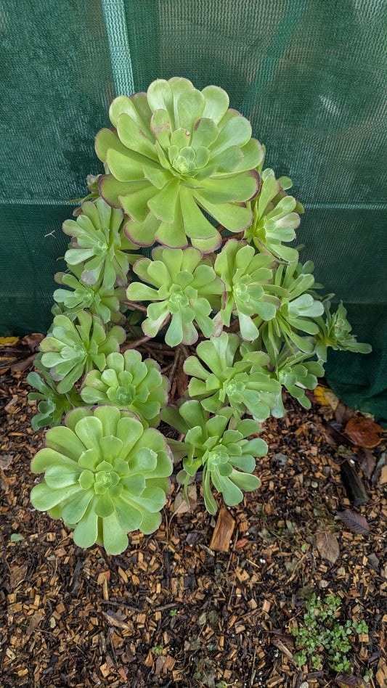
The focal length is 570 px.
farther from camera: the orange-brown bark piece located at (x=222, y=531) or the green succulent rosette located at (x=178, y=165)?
orange-brown bark piece
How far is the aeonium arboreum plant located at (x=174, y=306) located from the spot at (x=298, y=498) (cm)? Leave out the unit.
47.0
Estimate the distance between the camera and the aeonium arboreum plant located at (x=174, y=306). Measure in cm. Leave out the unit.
64.8
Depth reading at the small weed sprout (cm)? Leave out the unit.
82.6
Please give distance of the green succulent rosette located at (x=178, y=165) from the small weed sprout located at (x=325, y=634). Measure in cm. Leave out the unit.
68.3
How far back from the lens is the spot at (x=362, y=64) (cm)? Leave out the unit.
78.2
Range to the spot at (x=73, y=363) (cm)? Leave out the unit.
71.5
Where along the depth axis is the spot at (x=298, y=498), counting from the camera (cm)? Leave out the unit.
95.1
